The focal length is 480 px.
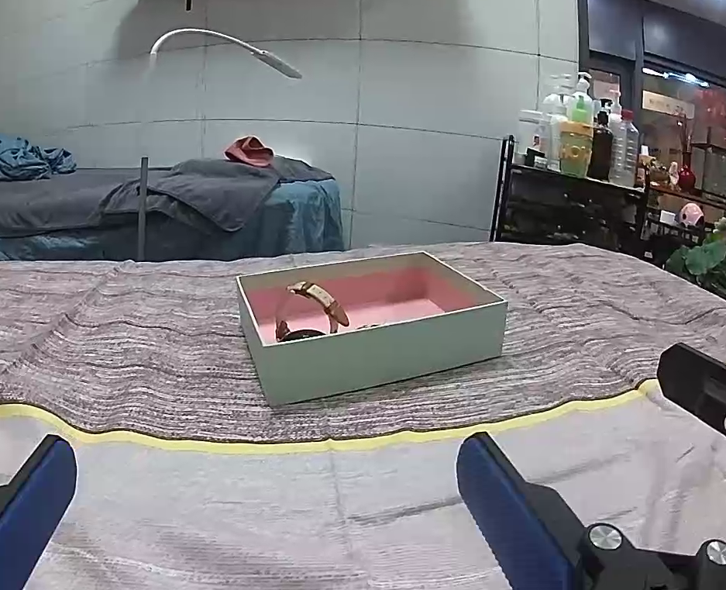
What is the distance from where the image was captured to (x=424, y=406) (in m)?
0.322

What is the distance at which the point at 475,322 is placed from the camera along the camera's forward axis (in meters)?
0.364

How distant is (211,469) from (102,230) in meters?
0.970

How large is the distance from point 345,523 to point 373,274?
0.294 m

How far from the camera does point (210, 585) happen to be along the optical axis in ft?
0.544

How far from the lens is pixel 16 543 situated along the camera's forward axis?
62 mm

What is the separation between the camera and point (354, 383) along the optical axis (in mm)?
340

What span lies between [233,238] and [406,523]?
0.878 metres

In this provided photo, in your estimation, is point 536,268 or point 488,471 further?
point 536,268

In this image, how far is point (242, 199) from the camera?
99.7 cm

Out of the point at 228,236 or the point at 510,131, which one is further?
the point at 510,131

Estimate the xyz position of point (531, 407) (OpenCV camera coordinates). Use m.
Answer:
(0.122, 0.077, 0.318)

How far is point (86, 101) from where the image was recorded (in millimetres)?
1721

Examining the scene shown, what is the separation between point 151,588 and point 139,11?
205.8cm

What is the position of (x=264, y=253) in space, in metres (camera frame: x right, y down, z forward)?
(-0.222, -0.096, 1.065)

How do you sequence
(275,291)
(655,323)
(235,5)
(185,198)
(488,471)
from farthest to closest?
(235,5) → (185,198) → (655,323) → (275,291) → (488,471)

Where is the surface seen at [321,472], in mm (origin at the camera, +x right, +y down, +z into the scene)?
(-21, 100, 257)

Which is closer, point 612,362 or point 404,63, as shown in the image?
point 612,362

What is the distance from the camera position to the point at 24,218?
1085 millimetres

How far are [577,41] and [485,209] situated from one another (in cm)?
65.8

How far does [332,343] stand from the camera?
32.2cm

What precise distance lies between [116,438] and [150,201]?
31.92 inches

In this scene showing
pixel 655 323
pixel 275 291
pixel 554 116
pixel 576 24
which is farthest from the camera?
pixel 576 24
